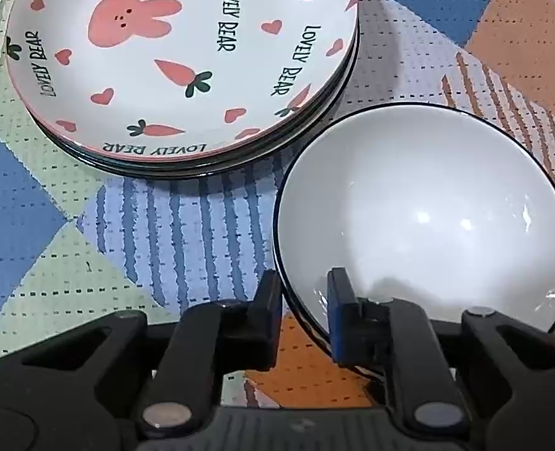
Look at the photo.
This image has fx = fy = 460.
<question>How much larger is the depth of pixel (463, 95) than that of pixel (5, 371)?</question>
<answer>about 0.204 m</answer>
<question>Say the depth of pixel (525, 258).</question>
<answer>about 0.181 m</answer>
<question>Which would the camera see as farther away: pixel (251, 61) or pixel (222, 316)?</question>
<answer>pixel (251, 61)</answer>
<question>Estimate the distance from the camera to pixel (0, 52).</question>
<answer>about 0.259 m</answer>
<question>Estimate the distance from the camera to pixel (447, 82).</question>
<answer>about 0.273 m</answer>
<question>Please determine how far apart pixel (251, 61) and pixel (0, 52) are.</question>
<answer>about 0.180 m</answer>
